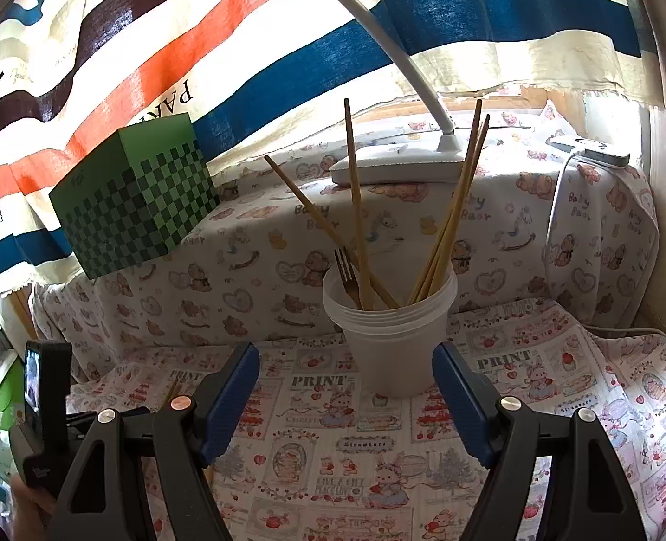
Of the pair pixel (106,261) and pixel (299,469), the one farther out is pixel (106,261).
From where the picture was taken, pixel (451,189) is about 210 millimetres away.
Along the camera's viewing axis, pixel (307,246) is 253 millimetres out.
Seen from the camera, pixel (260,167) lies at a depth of 328 millimetres.
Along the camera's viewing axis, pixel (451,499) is 130 millimetres out.
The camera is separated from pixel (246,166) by 329 millimetres.
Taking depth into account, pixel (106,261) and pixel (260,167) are 222 millimetres apart.
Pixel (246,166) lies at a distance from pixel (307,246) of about 159 millimetres.
